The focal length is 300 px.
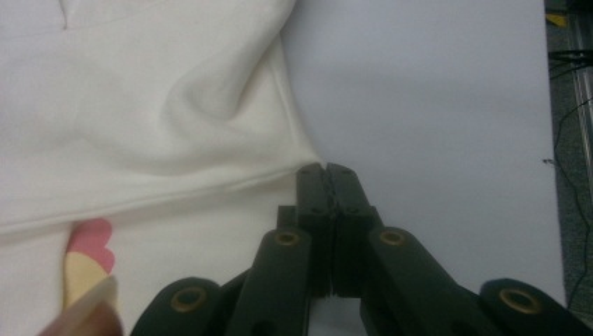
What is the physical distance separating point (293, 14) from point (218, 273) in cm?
12.4

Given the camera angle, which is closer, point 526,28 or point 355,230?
point 355,230

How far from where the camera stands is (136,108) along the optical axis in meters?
0.146

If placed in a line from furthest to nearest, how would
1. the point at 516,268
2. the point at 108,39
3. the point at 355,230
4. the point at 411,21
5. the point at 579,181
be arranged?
1. the point at 579,181
2. the point at 108,39
3. the point at 411,21
4. the point at 516,268
5. the point at 355,230

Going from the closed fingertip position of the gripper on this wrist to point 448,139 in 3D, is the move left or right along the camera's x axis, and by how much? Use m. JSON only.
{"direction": "right", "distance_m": 0.054}

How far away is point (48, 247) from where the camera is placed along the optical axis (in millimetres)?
123

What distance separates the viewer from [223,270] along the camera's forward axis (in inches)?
4.03

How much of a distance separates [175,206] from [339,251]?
2.82 inches

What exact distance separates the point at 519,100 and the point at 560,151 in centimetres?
93.2

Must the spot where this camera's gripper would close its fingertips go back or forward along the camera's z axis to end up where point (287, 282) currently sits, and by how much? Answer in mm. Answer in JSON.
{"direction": "back", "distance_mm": 55}

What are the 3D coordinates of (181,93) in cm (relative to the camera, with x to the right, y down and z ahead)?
(-5.2, -3.4, 13.6)

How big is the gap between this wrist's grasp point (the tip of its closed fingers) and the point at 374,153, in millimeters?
32

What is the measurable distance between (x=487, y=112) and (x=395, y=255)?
0.322 ft

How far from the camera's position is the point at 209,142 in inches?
4.77

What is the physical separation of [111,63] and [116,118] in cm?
4.1

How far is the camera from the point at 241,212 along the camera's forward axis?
0.113 m

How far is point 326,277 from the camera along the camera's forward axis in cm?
8.1

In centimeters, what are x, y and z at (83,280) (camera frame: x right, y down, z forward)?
(-8.2, 4.3, 11.6)

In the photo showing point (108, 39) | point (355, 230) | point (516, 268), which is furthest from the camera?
point (108, 39)

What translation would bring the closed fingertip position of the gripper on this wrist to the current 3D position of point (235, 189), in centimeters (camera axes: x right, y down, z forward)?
(-3.2, -0.1, 0.2)

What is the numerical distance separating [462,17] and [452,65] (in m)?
0.031

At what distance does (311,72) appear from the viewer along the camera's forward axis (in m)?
0.142

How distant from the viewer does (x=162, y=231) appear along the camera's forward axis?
0.117m

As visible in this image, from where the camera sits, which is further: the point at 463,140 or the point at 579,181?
the point at 579,181

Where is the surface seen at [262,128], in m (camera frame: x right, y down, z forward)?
(-0.014, -0.017, 0.125)

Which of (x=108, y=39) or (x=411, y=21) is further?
(x=108, y=39)

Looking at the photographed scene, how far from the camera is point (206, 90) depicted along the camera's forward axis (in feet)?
0.447
